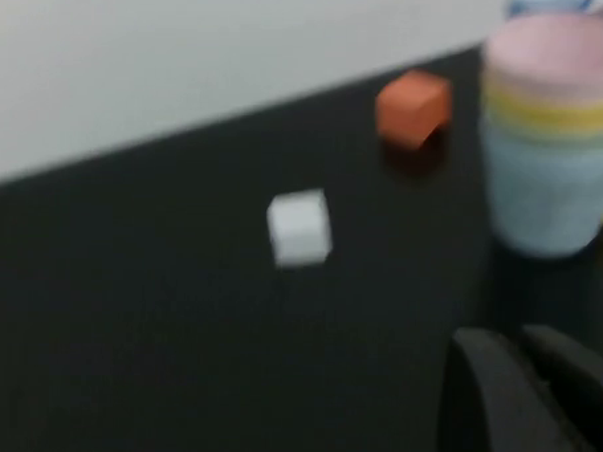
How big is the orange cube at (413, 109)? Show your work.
True span ≈ 5.8 cm
Endpoints: (375, 109), (451, 109)
Span in the image = 451 − 375 = 76 px
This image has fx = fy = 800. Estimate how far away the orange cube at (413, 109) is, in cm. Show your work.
Distance from the camera = focal length × true span ÷ span in the image = 800 × 5.8 ÷ 76 = 61.1 cm
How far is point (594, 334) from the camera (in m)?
0.444
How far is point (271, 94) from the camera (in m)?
0.706
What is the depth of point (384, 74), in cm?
72.0
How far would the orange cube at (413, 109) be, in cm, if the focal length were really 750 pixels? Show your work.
Distance from the camera = focal length × true span ÷ span in the image = 750 × 5.8 ÷ 76 = 57.2 cm
